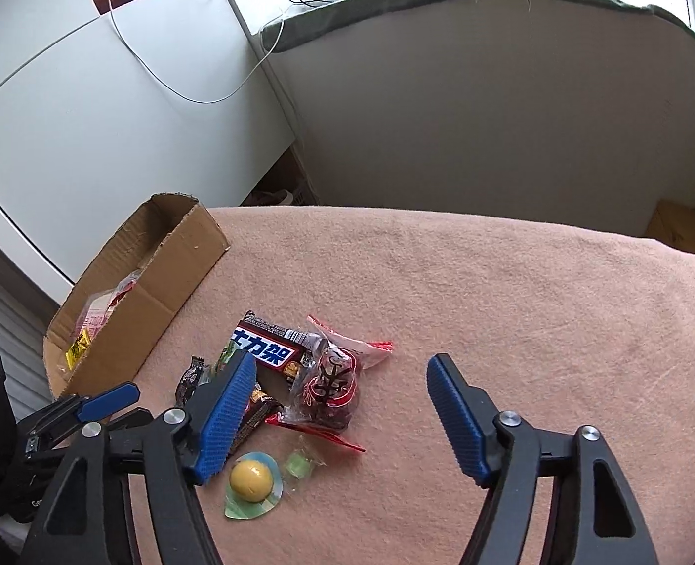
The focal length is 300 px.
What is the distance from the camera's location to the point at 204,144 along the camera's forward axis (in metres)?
0.514

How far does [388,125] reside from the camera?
2.028 ft

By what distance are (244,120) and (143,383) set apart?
0.583 m

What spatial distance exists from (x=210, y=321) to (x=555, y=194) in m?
0.729

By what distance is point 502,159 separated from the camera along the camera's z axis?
1.859 ft

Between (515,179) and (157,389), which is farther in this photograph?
(515,179)

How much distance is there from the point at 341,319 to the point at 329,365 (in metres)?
0.061

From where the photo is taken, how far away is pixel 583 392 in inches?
5.08

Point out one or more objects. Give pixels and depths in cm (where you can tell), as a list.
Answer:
- white cabinet (90, 114)
- yellow jelly cup (253, 480): 14.3 cm
- red-trimmed clear bag (332, 386)
- cloth-covered table (485, 312): 18.3 cm

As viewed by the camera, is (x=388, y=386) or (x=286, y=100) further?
(x=286, y=100)

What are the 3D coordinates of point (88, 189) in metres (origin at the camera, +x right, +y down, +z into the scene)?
(-0.398, -0.142, 0.325)

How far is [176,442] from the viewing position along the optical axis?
0.063 m

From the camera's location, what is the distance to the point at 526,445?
60mm

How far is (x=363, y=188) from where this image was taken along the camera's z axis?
0.812m

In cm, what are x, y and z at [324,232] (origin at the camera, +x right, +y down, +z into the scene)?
(-2.1, -4.6, 27.4)

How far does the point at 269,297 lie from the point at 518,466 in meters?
0.222

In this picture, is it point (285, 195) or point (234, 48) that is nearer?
point (234, 48)

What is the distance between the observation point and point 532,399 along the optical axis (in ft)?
0.461
